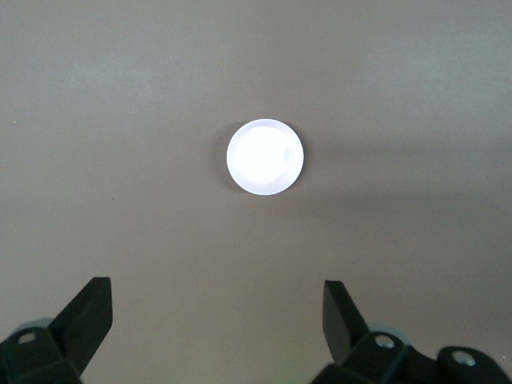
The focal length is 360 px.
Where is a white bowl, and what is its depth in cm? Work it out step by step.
Pixel: (265, 155)
Opposite edges: (226, 157), (304, 157)
Apparent span = 304 − 226 = 78 px
Real span ≈ 12.7 cm
Depth = focal length × real span ÷ apparent span = 360 × 12.7 ÷ 78 = 58.6 cm
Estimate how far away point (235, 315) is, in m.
0.645
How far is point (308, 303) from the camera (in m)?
0.640
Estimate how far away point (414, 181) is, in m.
0.606
